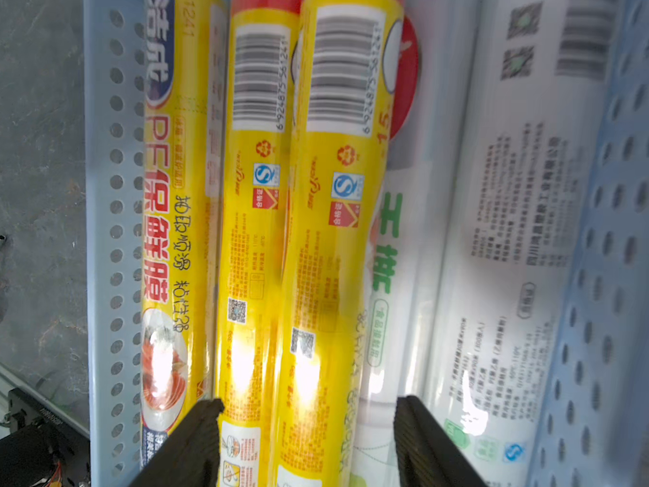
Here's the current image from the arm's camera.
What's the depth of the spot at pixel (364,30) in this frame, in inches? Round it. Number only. 5
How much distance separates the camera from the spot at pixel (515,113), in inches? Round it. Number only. 5
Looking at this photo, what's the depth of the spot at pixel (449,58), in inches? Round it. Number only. 6
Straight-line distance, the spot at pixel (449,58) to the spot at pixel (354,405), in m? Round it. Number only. 0.15
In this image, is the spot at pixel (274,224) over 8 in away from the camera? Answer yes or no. No.
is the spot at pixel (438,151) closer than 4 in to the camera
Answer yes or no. No.
